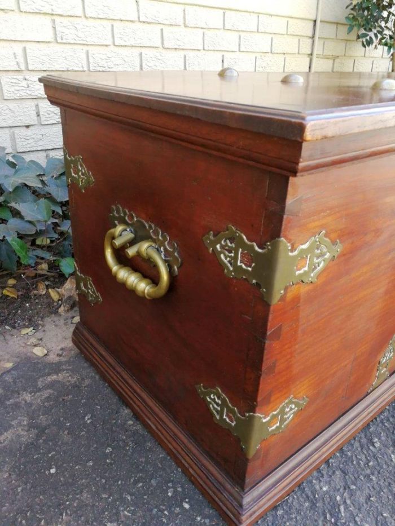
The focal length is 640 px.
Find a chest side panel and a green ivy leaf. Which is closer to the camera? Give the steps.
Chest side panel: at (201, 284), depth ≈ 89.7 cm
Green ivy leaf: at (35, 210), depth ≈ 144.3 cm
Compare the depths: 89.7 < 144.3
Answer: chest side panel
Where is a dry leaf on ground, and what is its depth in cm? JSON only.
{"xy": [68, 295], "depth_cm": 151.4}
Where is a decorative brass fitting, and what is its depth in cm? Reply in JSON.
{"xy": [271, 260], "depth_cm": 77.7}
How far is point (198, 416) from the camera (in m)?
1.00
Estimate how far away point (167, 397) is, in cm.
106.9
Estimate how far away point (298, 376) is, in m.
0.92
